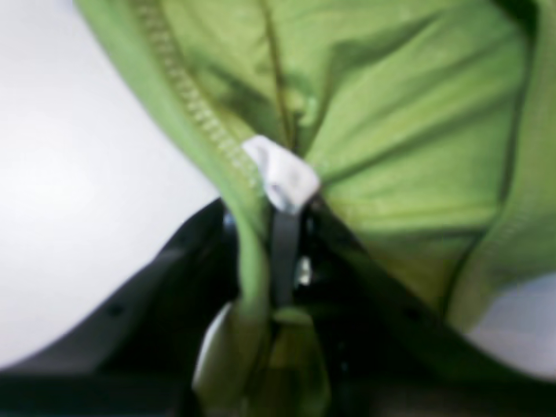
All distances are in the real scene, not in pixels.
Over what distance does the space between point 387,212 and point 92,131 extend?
113 millimetres

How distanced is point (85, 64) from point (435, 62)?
0.13 meters

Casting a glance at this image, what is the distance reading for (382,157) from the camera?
0.12m

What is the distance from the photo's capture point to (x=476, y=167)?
0.422 feet

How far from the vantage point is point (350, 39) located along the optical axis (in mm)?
120

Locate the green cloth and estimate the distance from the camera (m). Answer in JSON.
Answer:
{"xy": [409, 133], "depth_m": 0.122}

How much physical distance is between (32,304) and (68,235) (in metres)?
0.03

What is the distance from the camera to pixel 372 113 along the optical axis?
4.81 inches

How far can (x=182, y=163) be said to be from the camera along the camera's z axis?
11.7 cm

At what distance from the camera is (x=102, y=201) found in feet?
0.36

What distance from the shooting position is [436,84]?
0.13 meters

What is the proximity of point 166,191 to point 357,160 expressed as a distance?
72 mm

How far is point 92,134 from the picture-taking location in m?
0.11

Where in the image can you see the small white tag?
(283,174)

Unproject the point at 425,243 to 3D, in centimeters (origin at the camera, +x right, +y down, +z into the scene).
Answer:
(5.6, 1.4, 12.3)

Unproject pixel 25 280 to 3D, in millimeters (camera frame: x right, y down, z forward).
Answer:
(-87, 25, 104)
